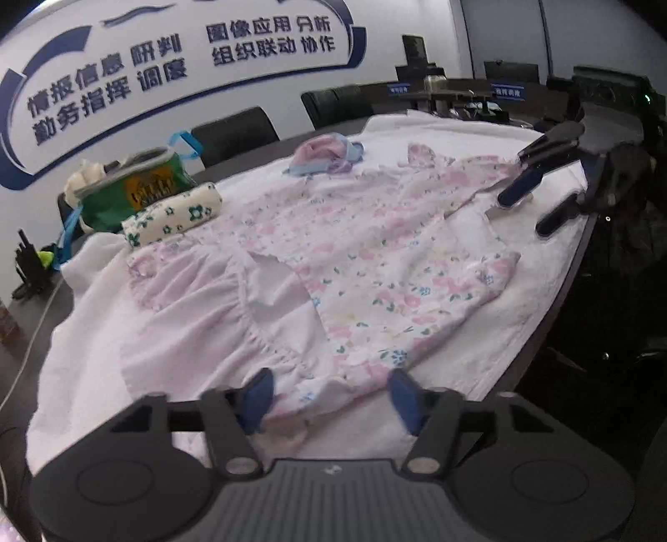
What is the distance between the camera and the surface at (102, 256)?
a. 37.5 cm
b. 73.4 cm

a

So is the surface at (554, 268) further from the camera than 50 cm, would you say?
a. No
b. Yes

a

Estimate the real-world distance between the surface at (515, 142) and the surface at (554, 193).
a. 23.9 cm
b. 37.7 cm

b

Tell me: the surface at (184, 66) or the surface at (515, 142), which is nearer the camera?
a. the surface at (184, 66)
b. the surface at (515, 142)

b

